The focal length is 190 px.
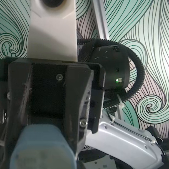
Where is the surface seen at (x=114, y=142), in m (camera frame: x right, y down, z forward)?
(0.045, 0.090, 0.350)

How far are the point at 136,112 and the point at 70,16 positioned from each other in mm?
693

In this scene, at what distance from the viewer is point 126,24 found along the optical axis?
2.063ft

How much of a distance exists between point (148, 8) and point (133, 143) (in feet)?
1.358

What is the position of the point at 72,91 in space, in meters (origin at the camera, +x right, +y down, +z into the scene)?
(-0.009, 0.004, 0.135)

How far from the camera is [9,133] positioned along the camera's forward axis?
0.107 meters

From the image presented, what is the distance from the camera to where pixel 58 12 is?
152 mm

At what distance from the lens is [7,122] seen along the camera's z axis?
111mm

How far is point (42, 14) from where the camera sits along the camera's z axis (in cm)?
15.1

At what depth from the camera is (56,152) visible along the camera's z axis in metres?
0.085

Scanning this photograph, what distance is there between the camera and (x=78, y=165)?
0.090m

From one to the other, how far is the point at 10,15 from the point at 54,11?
1.663ft

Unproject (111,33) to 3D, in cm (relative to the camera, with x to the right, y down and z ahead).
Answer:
(8.1, -15.9, 63.6)

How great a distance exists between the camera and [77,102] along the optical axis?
0.431 feet

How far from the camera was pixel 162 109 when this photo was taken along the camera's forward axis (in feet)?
2.650
